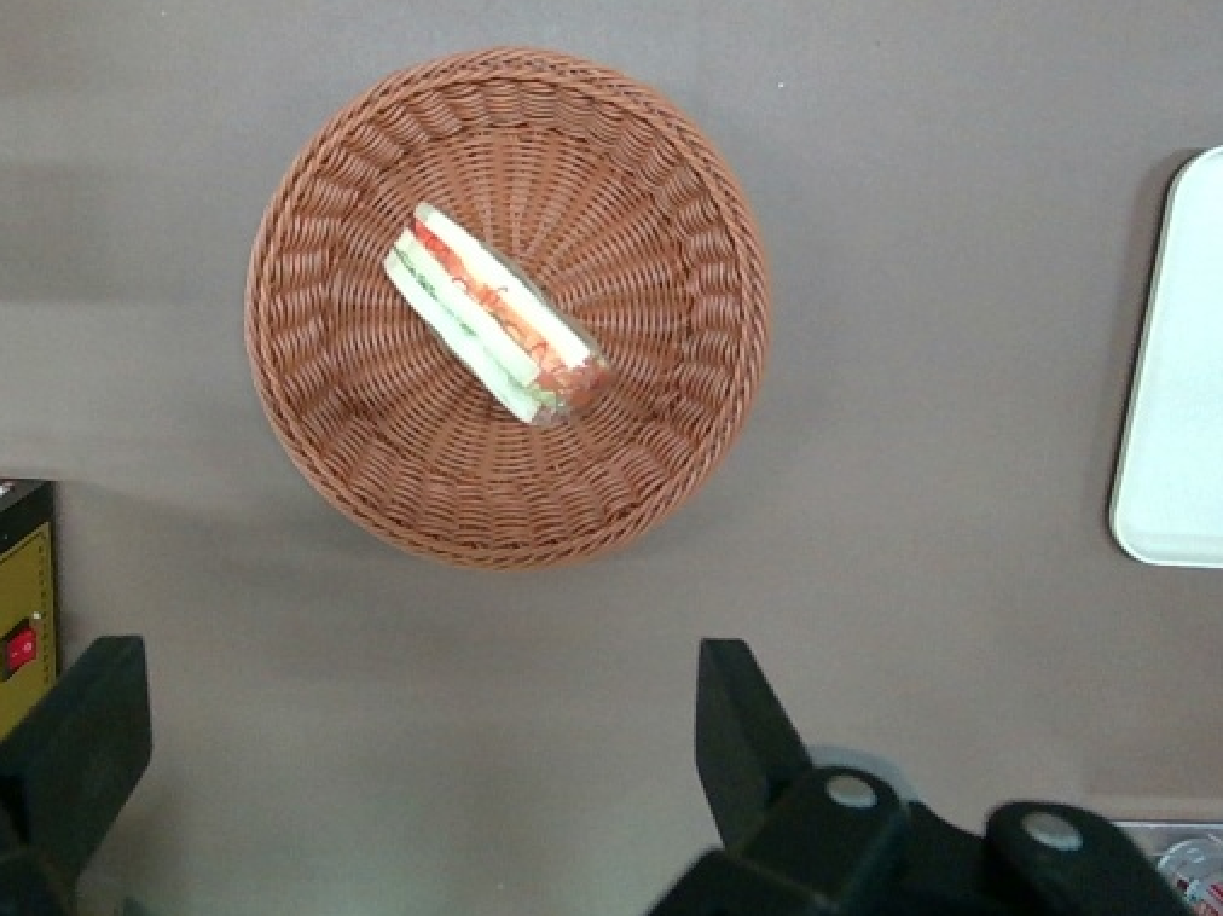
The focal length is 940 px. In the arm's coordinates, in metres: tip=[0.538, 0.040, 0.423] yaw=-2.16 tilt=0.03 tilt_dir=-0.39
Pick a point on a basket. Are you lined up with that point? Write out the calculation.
Basket: at (566, 165)
Going straight down, the gripper lands at: (476, 375)
Gap right in the image: about 0.052 m
Gap up in the image: about 0.109 m
Image right, in the arm's axes = (cos(yaw), sin(yaw)) = (cos(-2.16), sin(-2.16)) = (-0.556, -0.831)
Image up, in the arm's axes = (-sin(yaw), cos(yaw)) = (0.831, -0.556)
Move = gap right * image right + gap up * image up = 0.052 * (-0.556, -0.831) + 0.109 * (0.831, -0.556) = (0.062, -0.104) m
New position = tip + move = (0.538, 0.040) + (0.062, -0.104) = (0.600, -0.064) m
Distance to move = sqrt(0.062^2 + (-0.104)^2) = 0.121 m
Lined up (within 0.02 m)? 0.121 >= 0.02, so no
